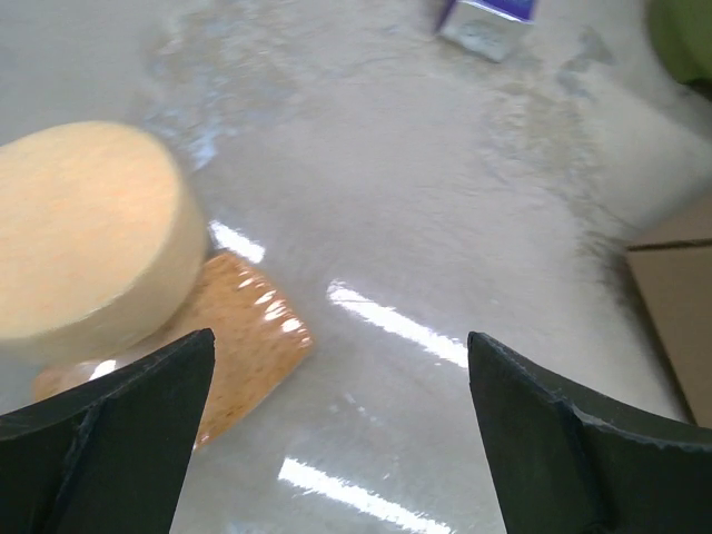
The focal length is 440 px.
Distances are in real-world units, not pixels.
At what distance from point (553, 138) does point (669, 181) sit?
9.6 centimetres

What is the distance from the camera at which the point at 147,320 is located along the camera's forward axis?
174 mm

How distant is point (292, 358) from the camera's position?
20.4 centimetres

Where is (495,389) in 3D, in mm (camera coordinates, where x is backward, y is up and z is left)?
(-117, -32, -36)

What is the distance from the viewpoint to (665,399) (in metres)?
0.285

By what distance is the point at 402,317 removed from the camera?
0.831 ft

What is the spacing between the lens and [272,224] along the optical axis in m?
0.244

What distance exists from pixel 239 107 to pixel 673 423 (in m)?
0.246

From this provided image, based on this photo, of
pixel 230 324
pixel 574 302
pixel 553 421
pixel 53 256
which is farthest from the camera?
pixel 574 302

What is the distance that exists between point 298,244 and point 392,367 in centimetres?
8.8

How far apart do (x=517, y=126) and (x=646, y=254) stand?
4.44 inches

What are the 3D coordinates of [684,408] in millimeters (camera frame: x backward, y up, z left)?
(-287, -92, -215)

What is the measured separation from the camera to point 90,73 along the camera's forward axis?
0.233 metres

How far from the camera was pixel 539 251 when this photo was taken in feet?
0.913

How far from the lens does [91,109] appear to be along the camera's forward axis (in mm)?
231

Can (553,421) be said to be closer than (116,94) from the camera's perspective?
Yes

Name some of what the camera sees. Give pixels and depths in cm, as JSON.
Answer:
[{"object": "pale round disc", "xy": [83, 223], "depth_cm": 16.8}]

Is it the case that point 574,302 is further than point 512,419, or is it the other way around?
point 574,302
